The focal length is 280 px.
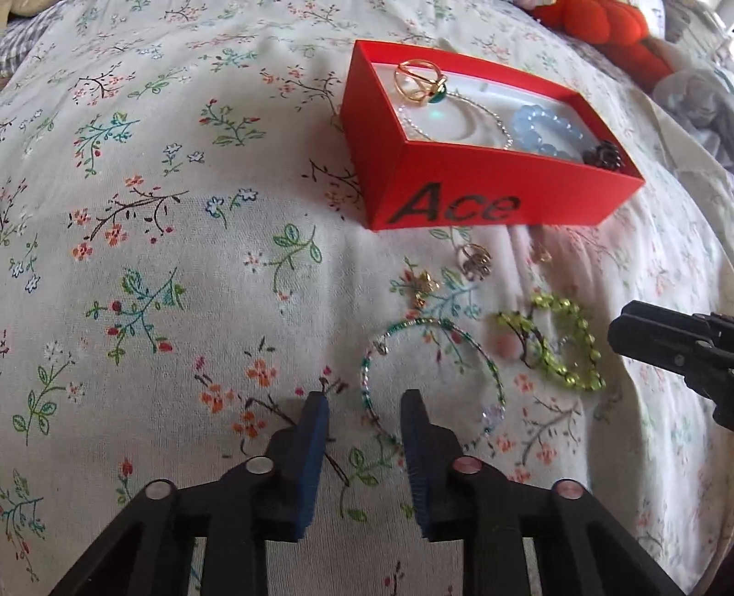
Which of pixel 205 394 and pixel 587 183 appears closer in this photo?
pixel 205 394

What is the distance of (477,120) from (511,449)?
6.77 inches

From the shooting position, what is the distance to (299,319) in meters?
0.132

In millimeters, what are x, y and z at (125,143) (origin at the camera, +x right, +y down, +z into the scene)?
(-137, -94, 137)

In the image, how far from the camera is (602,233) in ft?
0.663

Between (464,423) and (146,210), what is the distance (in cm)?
17.0

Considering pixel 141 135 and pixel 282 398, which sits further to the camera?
pixel 141 135

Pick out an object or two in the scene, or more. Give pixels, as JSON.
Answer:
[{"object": "thin multicoloured seed-bead bracelet", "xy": [431, 381]}]

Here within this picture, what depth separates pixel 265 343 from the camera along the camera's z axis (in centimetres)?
12.3

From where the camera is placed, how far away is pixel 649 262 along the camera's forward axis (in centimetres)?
21.0

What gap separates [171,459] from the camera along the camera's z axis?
0.095 metres

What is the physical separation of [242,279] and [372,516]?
0.104 meters

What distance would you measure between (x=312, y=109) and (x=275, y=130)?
32mm

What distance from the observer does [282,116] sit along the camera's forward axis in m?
0.171

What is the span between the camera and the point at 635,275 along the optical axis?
194 millimetres

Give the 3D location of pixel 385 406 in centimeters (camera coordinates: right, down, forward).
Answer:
(0.7, 3.8, 12.6)

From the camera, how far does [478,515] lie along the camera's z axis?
61 mm

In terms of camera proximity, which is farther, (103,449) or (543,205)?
(543,205)
